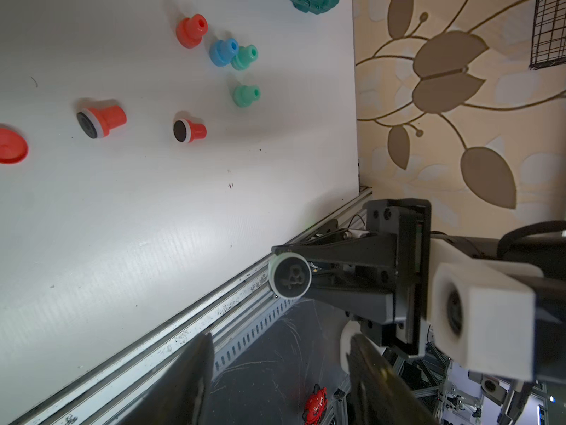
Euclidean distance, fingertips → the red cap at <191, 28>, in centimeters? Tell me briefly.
Around 31 cm, I'd say.

